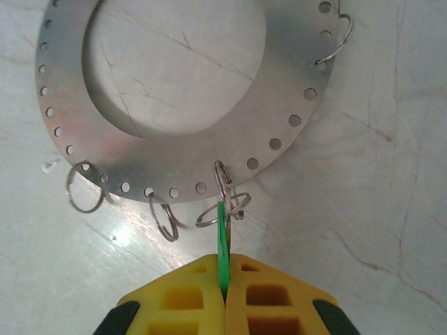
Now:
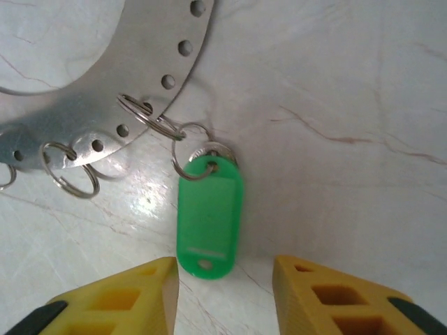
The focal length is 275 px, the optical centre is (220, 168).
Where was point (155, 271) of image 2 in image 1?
on the gripper
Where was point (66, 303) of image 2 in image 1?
on the gripper
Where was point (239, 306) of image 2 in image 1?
out of view
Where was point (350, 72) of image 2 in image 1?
[384, 220]
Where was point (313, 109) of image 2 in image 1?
[353, 237]
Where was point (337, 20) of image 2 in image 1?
[382, 185]
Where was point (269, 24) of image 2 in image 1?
[337, 173]
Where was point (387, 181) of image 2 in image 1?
[396, 305]
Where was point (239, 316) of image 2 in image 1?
out of view
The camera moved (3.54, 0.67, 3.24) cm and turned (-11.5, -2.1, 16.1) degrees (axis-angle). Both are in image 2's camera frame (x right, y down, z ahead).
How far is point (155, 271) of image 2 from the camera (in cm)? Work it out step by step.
Same point in image 1: it moves with the camera, so can't triangulate
Depth: about 7.9 cm
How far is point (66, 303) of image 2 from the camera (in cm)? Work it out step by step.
Same point in image 1: it moves with the camera, so can't triangulate
Depth: about 6.4 cm
